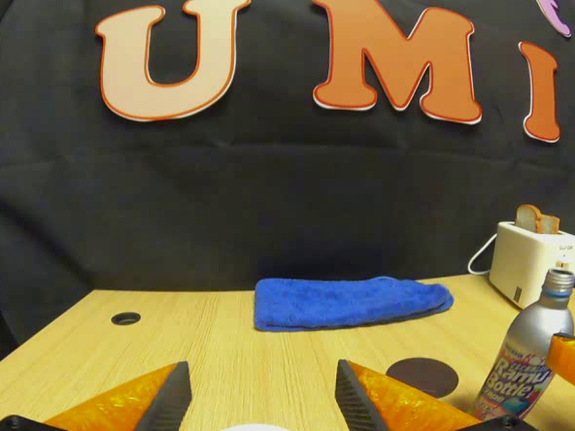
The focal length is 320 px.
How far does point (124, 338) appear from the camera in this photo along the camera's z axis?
406mm

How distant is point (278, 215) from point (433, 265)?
1.212 ft

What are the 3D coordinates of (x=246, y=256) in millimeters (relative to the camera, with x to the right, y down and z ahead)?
(-81, 93, 606)

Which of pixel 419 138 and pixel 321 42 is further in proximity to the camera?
pixel 419 138

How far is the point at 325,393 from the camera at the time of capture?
0.975 feet

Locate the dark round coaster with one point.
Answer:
[422,377]

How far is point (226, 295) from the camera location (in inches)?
23.79

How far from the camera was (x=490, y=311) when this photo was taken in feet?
1.51

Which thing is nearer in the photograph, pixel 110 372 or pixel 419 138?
pixel 110 372

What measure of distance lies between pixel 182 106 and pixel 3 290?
1.996 feet

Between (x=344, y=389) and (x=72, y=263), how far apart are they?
2.155ft

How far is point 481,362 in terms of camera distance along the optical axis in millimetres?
313

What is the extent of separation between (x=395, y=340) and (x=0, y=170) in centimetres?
82.3

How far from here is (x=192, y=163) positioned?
1.811ft

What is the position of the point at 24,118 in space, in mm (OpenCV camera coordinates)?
(-538, -250, 448)

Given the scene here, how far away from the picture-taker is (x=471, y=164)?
57.9 centimetres

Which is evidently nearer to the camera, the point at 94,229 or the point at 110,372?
the point at 110,372

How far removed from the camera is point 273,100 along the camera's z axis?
1.740 feet
